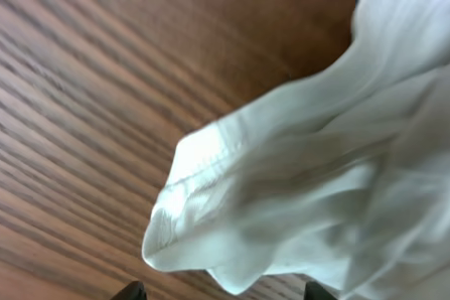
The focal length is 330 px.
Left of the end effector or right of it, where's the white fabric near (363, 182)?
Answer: Right.
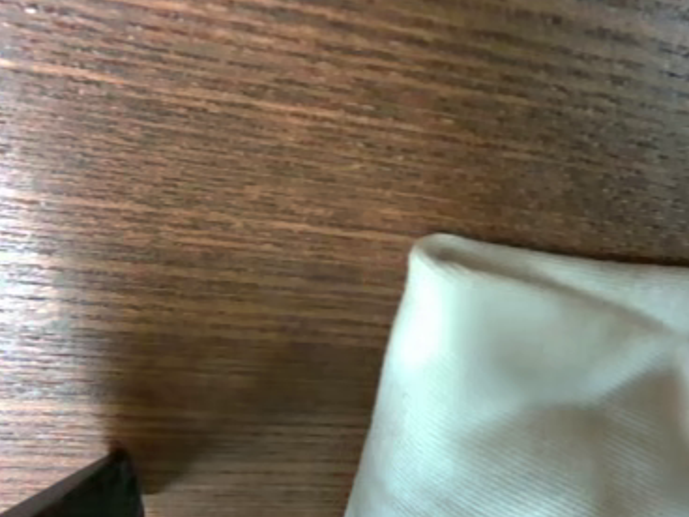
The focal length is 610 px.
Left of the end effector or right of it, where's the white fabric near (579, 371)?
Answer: Right.
